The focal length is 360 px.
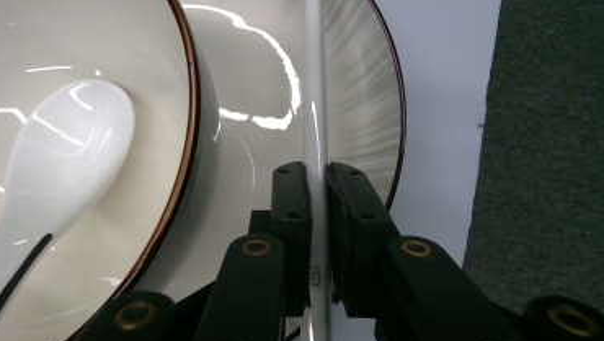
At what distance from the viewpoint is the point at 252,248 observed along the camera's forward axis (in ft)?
0.242

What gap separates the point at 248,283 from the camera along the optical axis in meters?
0.064

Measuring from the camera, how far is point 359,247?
8.2cm

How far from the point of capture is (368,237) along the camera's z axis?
81 mm

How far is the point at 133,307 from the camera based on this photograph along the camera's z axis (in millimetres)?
59

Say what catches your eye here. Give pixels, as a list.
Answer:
- brown-edged plate (356,88)
- white spoon (62,155)
- white chopstick (312,82)
- white bowl (38,57)

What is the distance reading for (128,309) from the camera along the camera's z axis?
5.9 centimetres

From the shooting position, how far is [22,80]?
0.185 m

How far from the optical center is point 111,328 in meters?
0.054
